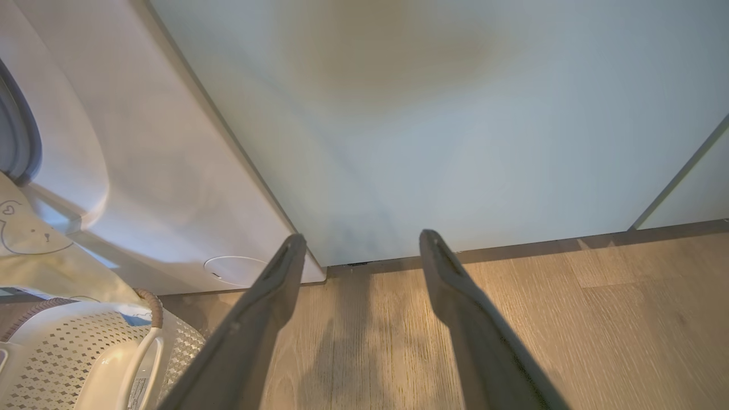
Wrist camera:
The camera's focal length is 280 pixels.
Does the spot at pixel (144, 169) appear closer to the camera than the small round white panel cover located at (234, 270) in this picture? yes
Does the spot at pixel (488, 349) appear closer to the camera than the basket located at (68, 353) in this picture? yes
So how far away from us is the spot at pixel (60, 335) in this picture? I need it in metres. 0.414 m
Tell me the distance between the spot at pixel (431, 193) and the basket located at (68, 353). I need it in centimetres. 62.2 cm
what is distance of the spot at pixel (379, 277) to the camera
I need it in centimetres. 46.4 cm
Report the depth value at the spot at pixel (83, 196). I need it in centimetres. 30.3 cm
